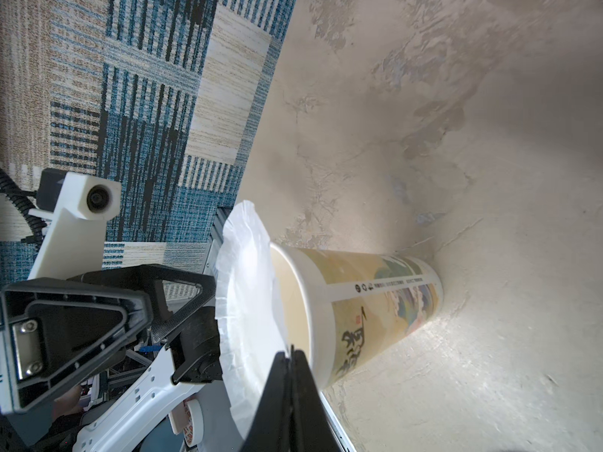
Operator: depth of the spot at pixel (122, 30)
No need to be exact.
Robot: 38 cm
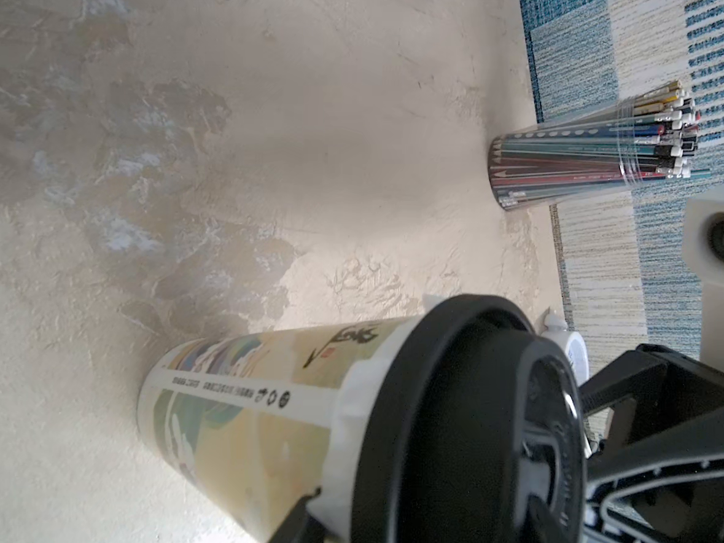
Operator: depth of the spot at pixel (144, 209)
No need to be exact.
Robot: 22 cm
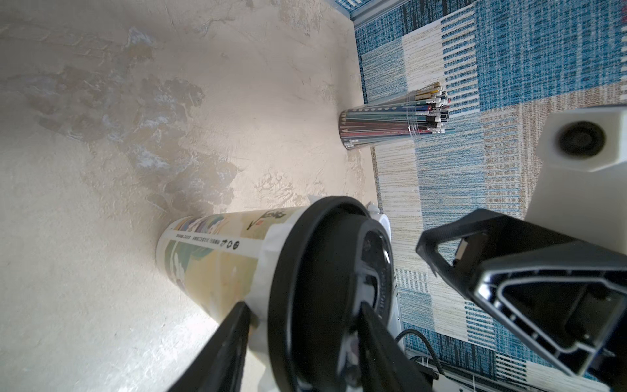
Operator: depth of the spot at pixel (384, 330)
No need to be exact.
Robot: 8 cm
